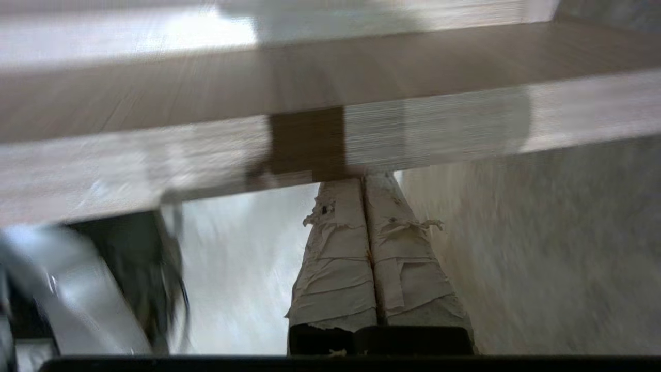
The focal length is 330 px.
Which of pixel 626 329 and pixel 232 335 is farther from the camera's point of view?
pixel 232 335

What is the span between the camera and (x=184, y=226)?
0.68 metres

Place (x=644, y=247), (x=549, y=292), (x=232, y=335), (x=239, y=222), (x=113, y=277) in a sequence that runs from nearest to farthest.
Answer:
(x=644, y=247)
(x=549, y=292)
(x=113, y=277)
(x=239, y=222)
(x=232, y=335)

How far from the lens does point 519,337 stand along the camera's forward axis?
0.38m

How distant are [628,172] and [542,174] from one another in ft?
0.26

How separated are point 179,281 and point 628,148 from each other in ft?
2.62

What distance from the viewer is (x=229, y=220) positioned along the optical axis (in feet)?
2.25

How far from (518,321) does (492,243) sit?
0.09 meters

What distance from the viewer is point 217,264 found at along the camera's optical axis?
76.9 cm

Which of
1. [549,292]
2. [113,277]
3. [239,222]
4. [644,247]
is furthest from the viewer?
[239,222]

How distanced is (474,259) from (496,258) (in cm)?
5.2

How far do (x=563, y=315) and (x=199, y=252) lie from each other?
0.66m

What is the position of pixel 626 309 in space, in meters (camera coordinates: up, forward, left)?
(-0.091, 0.246, -0.220)

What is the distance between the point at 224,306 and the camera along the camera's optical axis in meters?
0.86

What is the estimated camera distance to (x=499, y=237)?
392 millimetres

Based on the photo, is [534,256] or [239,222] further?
[239,222]

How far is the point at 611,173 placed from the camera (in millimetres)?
241

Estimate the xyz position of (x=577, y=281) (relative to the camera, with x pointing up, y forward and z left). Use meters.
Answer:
(-0.082, 0.287, -0.213)

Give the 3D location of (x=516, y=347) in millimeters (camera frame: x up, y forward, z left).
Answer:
(-189, 391, -218)

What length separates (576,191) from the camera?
27.5 cm

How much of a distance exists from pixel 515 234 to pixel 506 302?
9.4 centimetres

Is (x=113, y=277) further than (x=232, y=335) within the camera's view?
No

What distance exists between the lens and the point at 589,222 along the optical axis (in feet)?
0.87
